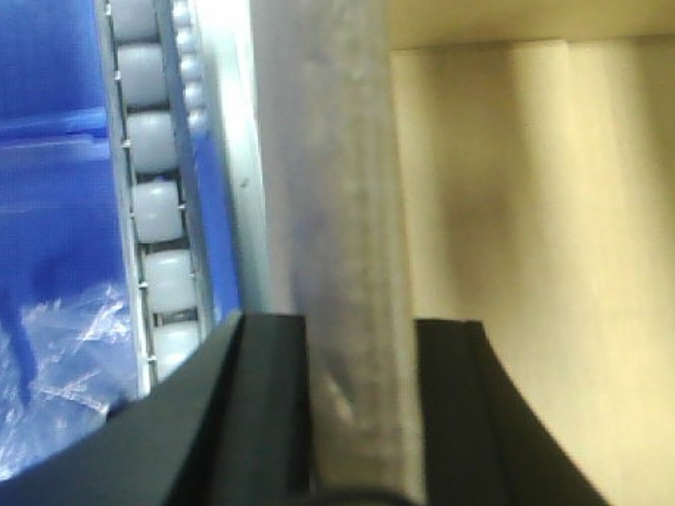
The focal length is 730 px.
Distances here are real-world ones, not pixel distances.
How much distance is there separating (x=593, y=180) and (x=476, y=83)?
0.068m

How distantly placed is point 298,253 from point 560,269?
24.3 centimetres

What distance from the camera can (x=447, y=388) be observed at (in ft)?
0.311

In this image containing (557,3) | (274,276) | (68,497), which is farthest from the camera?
(557,3)

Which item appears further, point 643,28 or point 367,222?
point 643,28

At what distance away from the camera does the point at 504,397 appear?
0.312 feet

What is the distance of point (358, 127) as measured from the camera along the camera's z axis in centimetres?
8.3

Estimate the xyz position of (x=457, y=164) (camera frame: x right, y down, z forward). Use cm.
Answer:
(5.3, -3.9, 31.5)

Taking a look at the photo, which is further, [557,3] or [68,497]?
[557,3]

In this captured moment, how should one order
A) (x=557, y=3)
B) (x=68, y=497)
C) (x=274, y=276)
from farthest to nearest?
1. (x=557, y=3)
2. (x=274, y=276)
3. (x=68, y=497)

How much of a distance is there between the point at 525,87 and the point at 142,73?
18.5 centimetres

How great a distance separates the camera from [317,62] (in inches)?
3.35

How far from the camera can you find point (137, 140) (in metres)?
0.356

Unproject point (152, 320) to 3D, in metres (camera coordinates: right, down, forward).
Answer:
(-0.088, 0.032, 0.352)

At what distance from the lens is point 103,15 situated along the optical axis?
0.358m

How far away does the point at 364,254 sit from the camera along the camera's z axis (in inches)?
3.40

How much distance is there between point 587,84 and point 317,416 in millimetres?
277

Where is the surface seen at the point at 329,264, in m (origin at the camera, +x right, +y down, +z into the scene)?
(-0.001, 0.001, 0.090)

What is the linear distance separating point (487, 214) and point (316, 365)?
0.229 metres

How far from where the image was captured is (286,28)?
91 mm

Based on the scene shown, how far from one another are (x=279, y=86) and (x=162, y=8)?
28.8 cm

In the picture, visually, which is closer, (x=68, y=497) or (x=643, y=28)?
(x=68, y=497)

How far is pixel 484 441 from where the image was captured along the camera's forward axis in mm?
86
